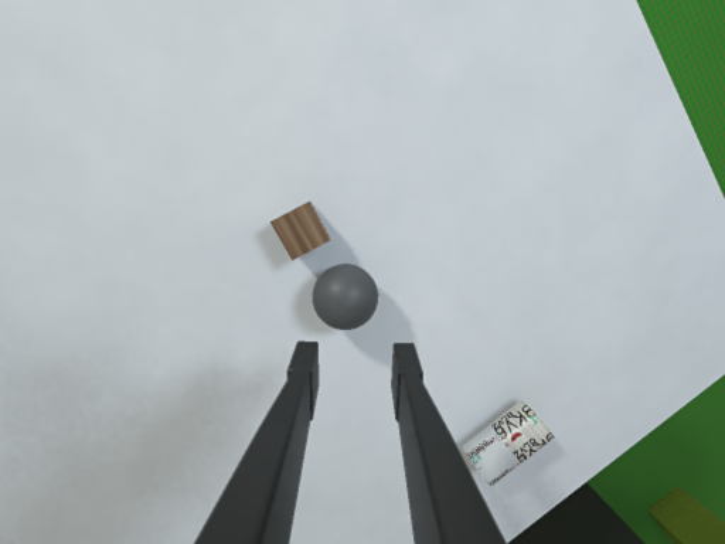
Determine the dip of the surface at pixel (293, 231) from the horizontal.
0°.
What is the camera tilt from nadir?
14°.
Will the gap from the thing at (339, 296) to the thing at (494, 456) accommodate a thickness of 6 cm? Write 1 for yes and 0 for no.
1
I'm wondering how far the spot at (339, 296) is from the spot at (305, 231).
4 cm.
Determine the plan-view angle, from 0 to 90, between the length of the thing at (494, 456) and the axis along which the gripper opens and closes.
40°.
